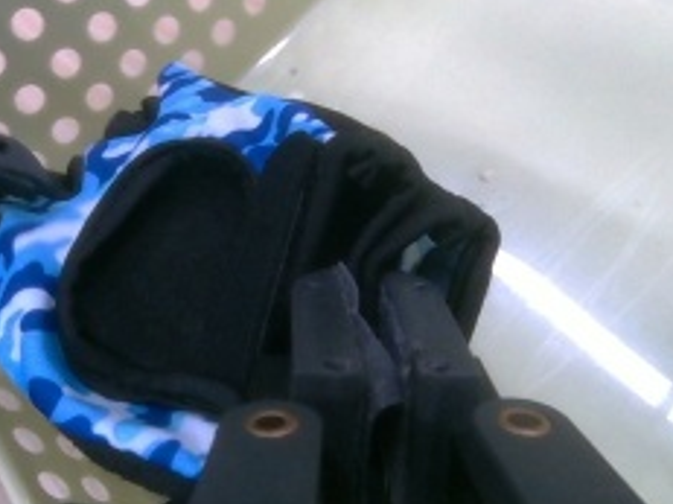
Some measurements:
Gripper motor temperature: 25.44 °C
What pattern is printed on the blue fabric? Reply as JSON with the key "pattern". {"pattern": "camouflage"}
Report the depth value at the surface at (508, 100). No need to be exact. Say it as you would aloud. One hundred ninety-nine millimetres.
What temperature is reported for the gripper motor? 25.44 °C
In this photo, does the glove at pixel (164, 278) lie less than 70 millimetres from the point the shot was taken from? No.
Quick check: how far is the glove at pixel (164, 278) from the surface at (508, 295)? No need to be exact. Say it as you would aloud. One hundred millimetres.
Give the depth of the surface at (604, 316) relative to the camera. No need to be exact. Say it as you would aloud. One hundred sixty-five millimetres.
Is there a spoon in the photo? No, there is no spoon in the photo.
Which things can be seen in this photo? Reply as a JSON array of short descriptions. ["blue and black camouflage glove", "black gripper jaws", "surface with rows of round pinkish dots", "shiny pale surface"]
